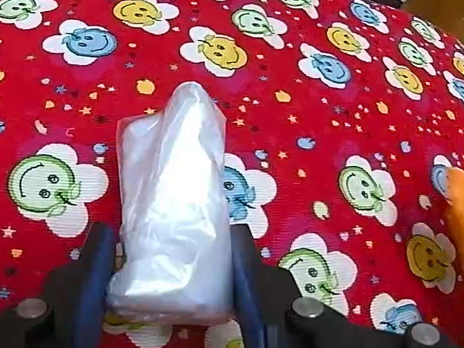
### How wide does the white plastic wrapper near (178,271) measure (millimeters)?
Approximately 30 millimeters.

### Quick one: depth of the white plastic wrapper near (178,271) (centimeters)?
Approximately 9.5 centimeters.

